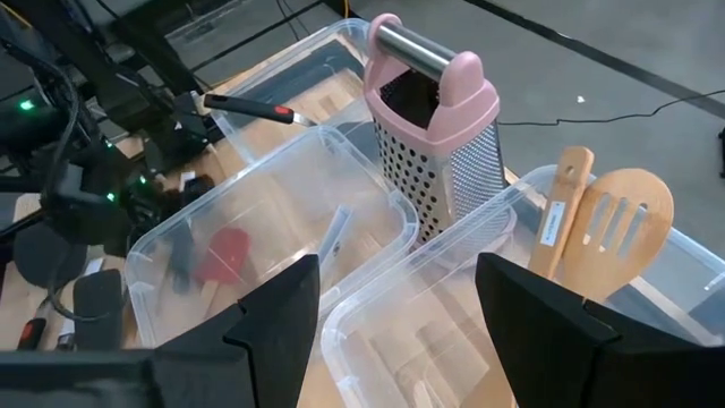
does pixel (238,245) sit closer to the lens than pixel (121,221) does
No
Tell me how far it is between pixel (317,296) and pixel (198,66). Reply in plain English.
Around 325.9 cm, point to point.
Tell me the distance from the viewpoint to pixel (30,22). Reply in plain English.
Its depth is about 48.2 cm.
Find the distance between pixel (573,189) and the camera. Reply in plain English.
That's 27.8 cm.
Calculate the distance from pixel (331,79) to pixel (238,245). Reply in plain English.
approx 38.4 cm
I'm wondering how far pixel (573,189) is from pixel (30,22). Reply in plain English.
I get 68.1 cm.
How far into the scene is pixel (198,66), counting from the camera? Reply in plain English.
Roughly 286.3 cm from the viewpoint.
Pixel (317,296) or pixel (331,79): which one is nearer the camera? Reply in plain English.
Pixel (317,296) sits closer.
